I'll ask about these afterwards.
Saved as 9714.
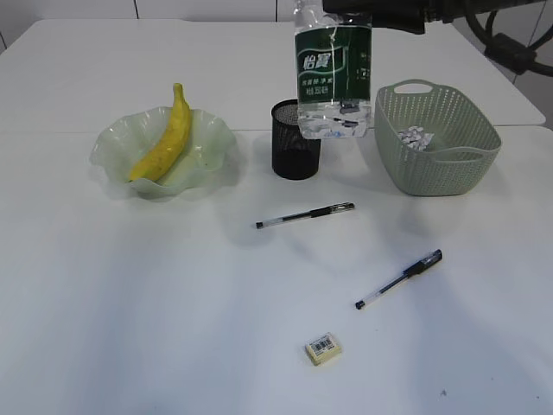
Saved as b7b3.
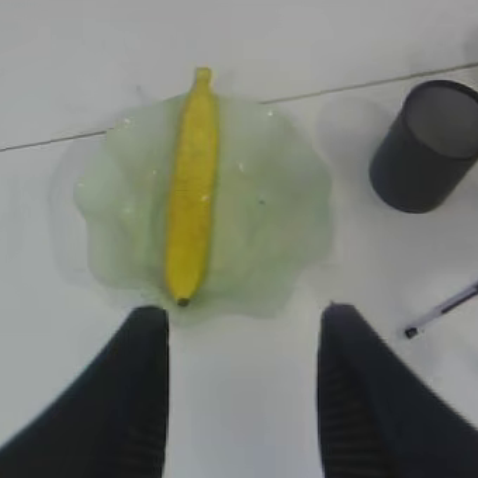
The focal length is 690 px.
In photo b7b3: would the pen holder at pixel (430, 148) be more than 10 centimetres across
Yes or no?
No.
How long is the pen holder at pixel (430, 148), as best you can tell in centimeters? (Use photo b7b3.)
12.6 centimetres.
